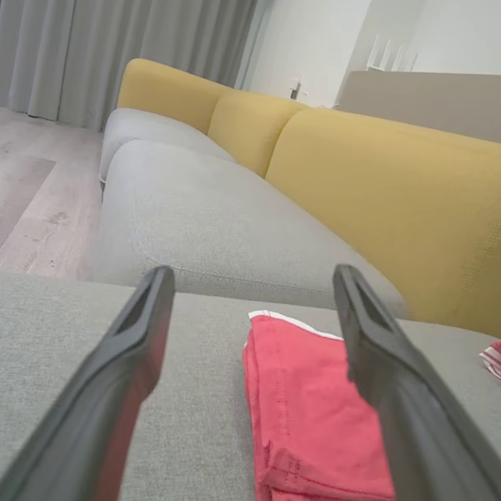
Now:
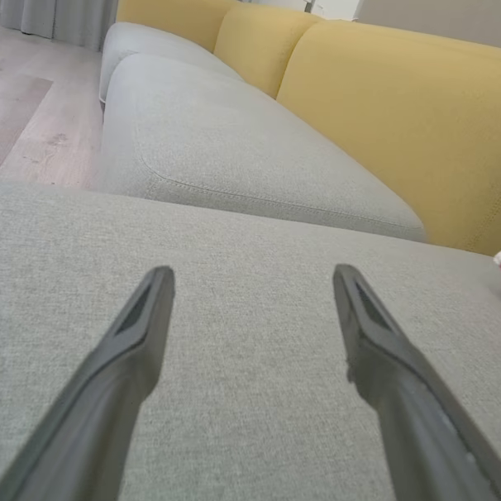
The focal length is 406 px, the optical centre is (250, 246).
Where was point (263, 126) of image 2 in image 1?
[251, 209]
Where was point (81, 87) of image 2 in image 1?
[82, 166]
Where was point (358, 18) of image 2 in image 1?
[338, 104]
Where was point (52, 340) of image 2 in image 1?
hidden
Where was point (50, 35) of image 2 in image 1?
[55, 117]
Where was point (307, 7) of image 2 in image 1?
[292, 94]
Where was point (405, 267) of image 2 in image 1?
hidden
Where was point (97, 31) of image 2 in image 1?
[99, 114]
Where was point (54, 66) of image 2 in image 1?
[58, 147]
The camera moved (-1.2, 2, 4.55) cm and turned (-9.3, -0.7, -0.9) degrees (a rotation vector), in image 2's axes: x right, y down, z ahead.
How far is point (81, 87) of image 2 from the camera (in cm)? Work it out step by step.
Same point in image 1: (82, 166)
Lens distortion: small
Without the rotation = (82, 166) rotated by (9.3, 0.7, 0.9) degrees = (82, 92)
Disparity in y = 92 - 87 = 5 px, too small to triangulate
Depth ≈ 208.9 cm
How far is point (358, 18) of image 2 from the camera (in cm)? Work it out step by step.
Same point in image 1: (338, 104)
Lens distortion: small
Without the rotation = (338, 104) rotated by (9.3, 0.7, 0.9) degrees = (353, 26)
Disparity in y = 26 - 18 = 8 px, too small to triangulate
Depth ≈ 172.4 cm
